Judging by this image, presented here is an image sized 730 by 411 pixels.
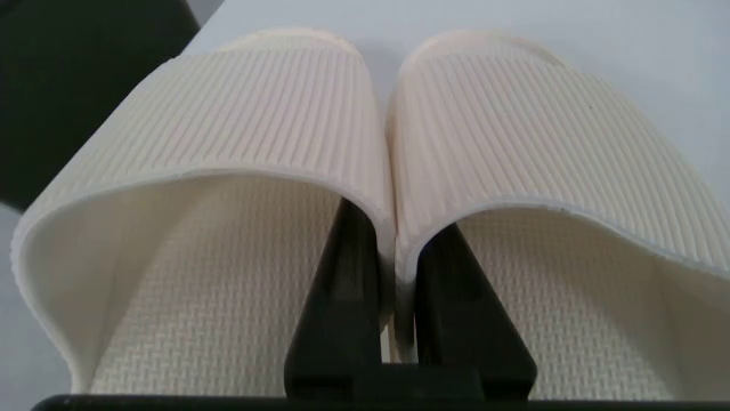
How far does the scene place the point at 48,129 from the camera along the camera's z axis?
45.6 centimetres

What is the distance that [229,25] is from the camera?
356mm

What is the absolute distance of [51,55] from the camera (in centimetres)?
44.4

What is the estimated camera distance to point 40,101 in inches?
17.32

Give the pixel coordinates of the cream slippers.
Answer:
[217,137]

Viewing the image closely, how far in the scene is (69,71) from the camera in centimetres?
45.5
